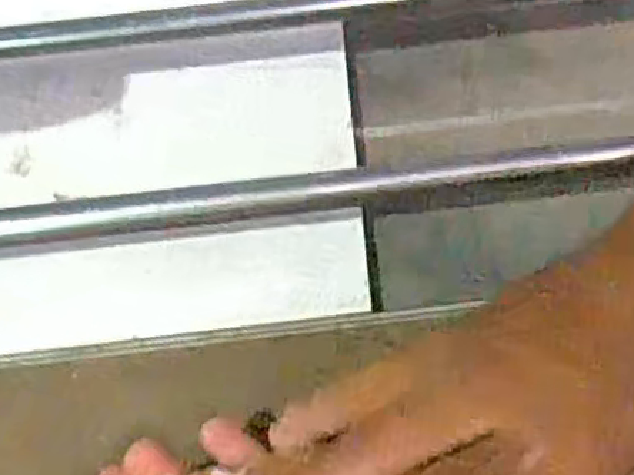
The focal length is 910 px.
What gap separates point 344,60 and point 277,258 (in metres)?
0.120

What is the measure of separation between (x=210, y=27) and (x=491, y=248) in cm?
18.4

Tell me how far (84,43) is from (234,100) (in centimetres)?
8.9

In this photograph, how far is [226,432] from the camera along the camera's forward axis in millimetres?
438

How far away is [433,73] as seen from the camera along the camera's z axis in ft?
1.660

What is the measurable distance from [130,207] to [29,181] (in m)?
0.104

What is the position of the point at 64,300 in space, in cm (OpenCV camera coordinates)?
(-12.4, 2.9, 47.3)

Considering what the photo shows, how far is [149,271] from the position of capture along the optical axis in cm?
47.1

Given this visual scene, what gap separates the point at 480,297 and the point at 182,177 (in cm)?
17.3

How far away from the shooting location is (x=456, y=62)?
0.505m

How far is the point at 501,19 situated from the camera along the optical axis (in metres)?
0.505

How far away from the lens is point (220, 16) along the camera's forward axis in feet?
1.463

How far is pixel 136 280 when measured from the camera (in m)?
0.471

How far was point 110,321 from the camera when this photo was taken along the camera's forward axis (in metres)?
0.471

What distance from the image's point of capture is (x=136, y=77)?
50.8 centimetres

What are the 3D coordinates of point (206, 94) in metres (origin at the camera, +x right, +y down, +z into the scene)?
(-0.061, -0.081, 0.508)

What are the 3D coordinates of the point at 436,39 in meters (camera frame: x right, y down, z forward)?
(0.069, -0.114, 0.508)

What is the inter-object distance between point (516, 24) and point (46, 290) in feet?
0.952
